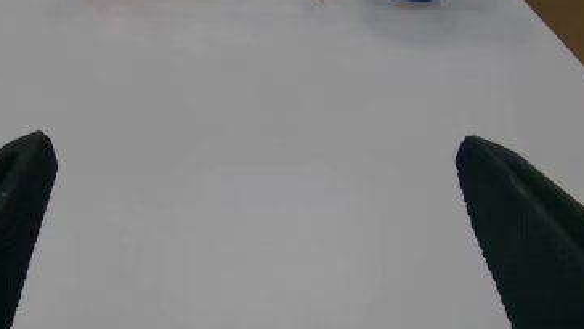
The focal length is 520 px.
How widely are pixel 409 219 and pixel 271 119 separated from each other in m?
0.115

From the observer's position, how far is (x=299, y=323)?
25.1 cm

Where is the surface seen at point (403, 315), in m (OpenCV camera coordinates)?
(0.053, 0.074, 0.263)

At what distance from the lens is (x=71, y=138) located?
1.068 ft

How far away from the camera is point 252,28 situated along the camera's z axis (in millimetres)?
452

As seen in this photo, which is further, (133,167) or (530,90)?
(530,90)

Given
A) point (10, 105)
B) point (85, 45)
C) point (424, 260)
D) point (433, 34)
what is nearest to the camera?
point (424, 260)

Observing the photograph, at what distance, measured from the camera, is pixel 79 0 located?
1.515 ft

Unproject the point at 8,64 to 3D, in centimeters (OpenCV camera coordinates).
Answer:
(-21.8, -7.7, 37.7)

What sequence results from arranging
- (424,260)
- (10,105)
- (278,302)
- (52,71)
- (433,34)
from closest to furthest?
(278,302) < (424,260) < (10,105) < (52,71) < (433,34)

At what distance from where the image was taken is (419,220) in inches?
12.20

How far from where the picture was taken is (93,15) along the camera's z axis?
1.458ft

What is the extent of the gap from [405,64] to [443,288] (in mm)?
209

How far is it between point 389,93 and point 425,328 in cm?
19.2

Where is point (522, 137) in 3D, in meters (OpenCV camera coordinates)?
(0.154, -0.018, 0.377)

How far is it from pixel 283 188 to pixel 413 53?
0.195 m

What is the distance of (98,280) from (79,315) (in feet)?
0.069

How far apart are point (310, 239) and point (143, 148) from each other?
12.2cm

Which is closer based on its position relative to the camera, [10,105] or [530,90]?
[10,105]

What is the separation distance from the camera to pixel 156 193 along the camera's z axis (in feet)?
0.981

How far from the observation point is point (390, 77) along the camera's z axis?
414mm

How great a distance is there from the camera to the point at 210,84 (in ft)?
1.265

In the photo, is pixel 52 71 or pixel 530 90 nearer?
pixel 52 71
